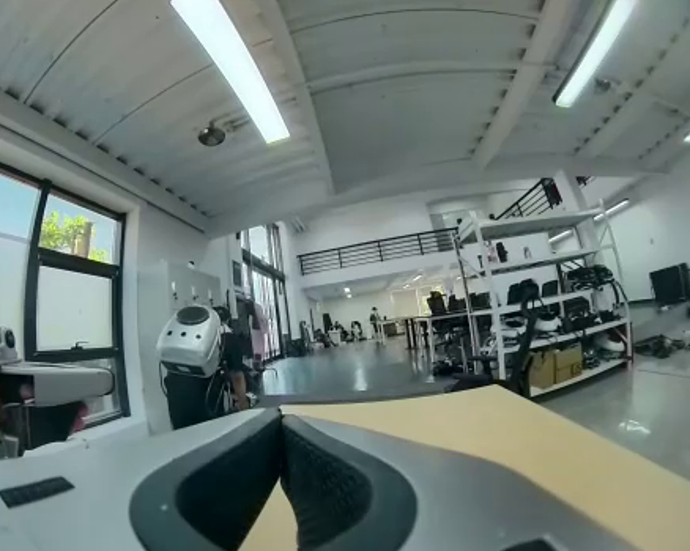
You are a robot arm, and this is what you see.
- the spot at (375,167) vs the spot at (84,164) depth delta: 1.63 m.
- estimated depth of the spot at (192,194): 2.39 m.
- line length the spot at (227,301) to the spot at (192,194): 1.52 m.
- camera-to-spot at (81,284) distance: 1.28 m.
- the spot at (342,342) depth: 5.18 m.
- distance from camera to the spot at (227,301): 3.05 m.
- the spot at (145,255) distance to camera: 1.85 m.
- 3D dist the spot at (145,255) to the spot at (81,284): 0.69 m.
